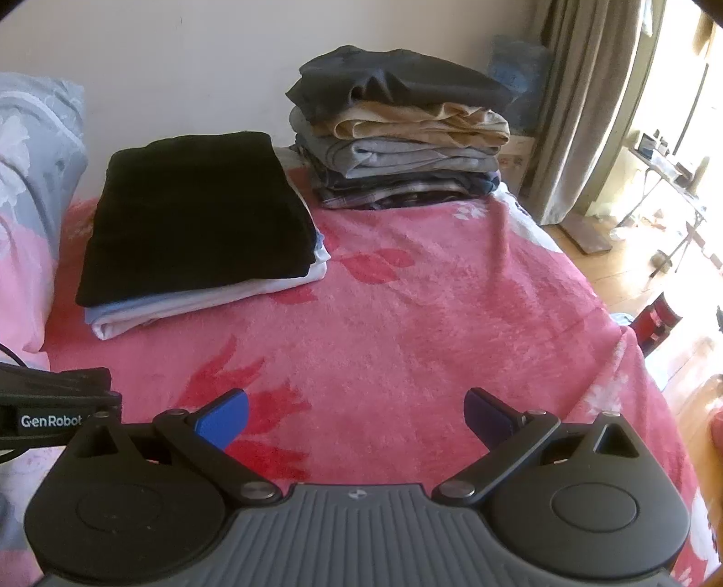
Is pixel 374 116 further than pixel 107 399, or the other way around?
pixel 374 116

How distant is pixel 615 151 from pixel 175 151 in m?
1.52

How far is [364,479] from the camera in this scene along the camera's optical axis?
228mm

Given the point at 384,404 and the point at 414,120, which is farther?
the point at 414,120

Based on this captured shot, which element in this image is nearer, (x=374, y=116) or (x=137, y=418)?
(x=137, y=418)

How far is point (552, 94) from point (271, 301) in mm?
1246

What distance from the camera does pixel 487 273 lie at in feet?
1.21

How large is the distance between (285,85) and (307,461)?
3.621 feet

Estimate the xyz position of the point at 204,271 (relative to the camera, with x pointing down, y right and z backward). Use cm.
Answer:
(-2.1, -13.7, -27.7)

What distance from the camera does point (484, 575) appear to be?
0.107 feet

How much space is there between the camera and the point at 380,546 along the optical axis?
0.130 feet

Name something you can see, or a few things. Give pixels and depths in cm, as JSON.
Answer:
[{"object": "pink bedspread", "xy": [429, 317], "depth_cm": 32.7}, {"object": "folded black garment", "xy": [196, 211], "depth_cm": 30.5}, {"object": "curtain", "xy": [584, 98], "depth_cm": 83.0}]

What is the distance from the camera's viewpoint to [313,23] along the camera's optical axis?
81.9cm

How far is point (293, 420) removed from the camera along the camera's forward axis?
0.26 metres

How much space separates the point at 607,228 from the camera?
1309 mm

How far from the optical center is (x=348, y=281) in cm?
35.2

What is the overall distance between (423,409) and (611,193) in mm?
1585

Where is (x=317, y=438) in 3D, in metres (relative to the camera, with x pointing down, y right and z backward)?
(0.112, -0.034, -0.247)
